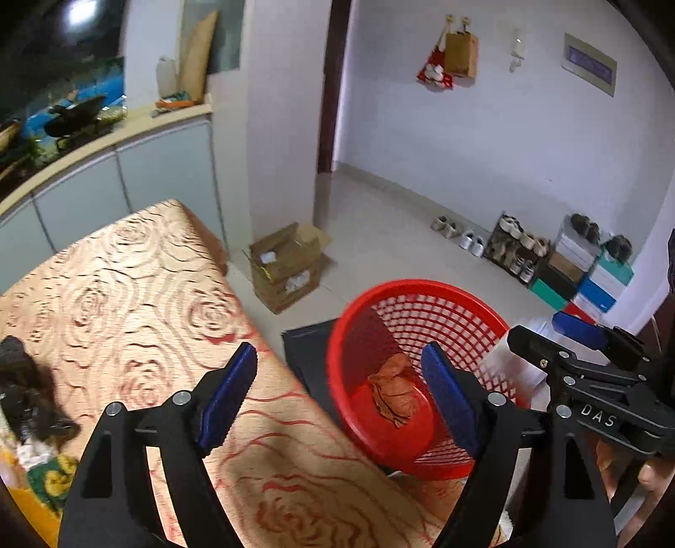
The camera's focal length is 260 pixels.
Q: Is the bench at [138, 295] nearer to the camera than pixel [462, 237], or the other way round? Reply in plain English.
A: Comparing pixel [462, 237] with the bench at [138, 295], the nearer to the camera is the bench at [138, 295].
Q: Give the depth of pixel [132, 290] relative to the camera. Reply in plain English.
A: The camera sees pixel [132, 290] at a depth of 21cm.
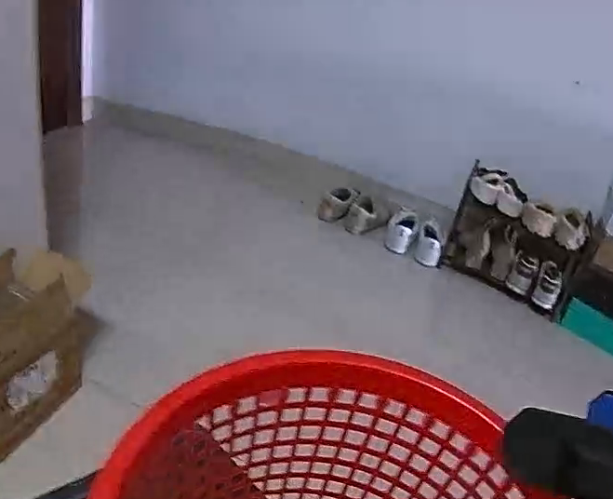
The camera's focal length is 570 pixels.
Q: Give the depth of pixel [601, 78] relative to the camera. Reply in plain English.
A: The camera sees pixel [601, 78] at a depth of 149cm.
